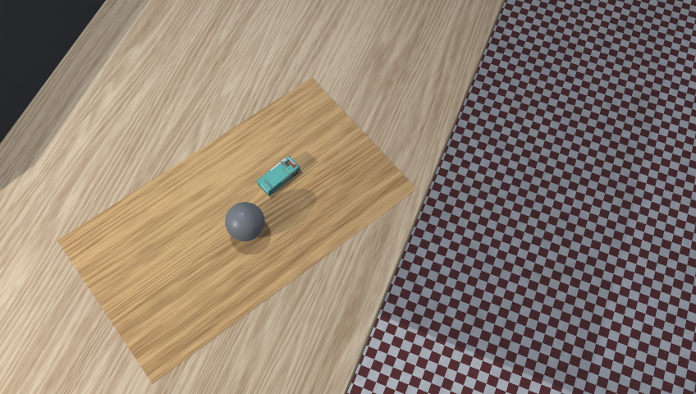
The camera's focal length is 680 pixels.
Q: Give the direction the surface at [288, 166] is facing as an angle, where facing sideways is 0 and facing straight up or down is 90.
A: 90°
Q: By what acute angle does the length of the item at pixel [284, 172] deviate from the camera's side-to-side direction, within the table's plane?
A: 43°
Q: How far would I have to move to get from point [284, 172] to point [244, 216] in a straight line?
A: 0.109 m
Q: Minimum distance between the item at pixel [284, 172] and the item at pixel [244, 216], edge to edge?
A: 0.034 m
